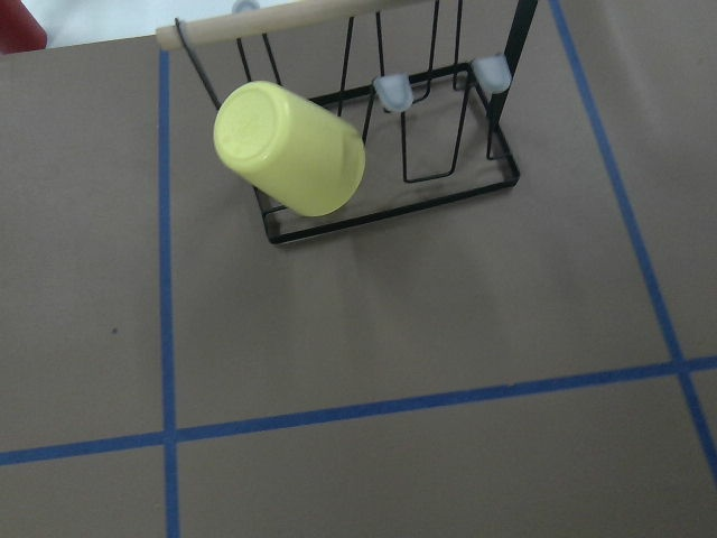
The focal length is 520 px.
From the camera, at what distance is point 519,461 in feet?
1.280

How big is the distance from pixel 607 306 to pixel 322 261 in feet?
0.784

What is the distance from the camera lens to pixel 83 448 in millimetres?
406

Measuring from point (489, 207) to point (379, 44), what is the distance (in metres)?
0.194

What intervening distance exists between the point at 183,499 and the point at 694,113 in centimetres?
55.2

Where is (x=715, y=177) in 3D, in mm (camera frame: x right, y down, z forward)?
(316, -83, 458)

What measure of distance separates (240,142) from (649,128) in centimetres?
38.1

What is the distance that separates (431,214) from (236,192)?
0.579 ft

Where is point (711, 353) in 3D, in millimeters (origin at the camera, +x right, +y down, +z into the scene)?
(279, 65, 409)

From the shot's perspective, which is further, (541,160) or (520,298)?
(541,160)

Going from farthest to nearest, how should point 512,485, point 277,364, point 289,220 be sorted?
point 289,220, point 277,364, point 512,485

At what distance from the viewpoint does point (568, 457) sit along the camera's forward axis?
1.278 feet

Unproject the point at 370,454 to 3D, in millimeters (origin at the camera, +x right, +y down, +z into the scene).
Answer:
(9, 140, 396)

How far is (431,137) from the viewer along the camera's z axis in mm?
479

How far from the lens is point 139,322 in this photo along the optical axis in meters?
0.437

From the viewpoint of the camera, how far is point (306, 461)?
0.397 metres

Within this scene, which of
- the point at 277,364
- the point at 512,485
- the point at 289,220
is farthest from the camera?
the point at 289,220

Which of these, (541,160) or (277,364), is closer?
(277,364)

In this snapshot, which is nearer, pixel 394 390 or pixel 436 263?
pixel 394 390

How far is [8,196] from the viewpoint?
480mm

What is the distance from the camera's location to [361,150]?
36.5 cm

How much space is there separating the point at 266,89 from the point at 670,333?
1.180ft

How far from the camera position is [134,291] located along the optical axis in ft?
1.462
